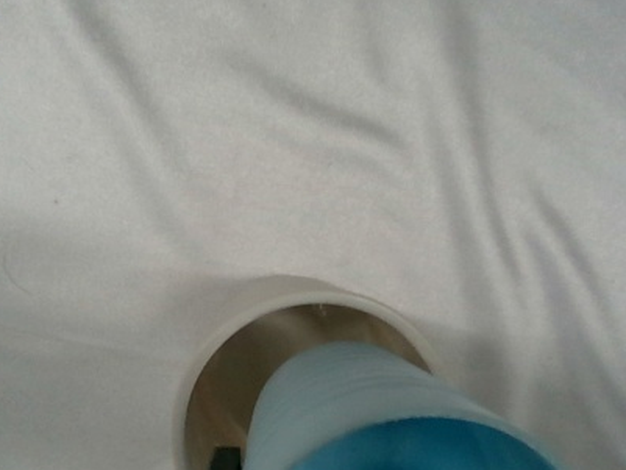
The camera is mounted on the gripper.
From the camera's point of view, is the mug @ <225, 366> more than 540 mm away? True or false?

false

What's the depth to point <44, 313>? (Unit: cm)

It's about 26.0 cm away.

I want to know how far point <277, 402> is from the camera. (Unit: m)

Maybe 0.168 m.

